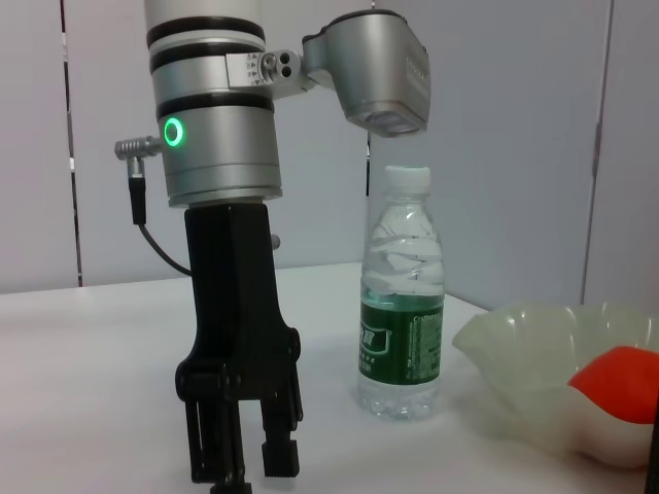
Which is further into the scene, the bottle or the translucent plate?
The translucent plate

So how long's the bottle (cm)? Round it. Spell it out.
Eighteen centimetres

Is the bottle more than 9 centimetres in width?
No

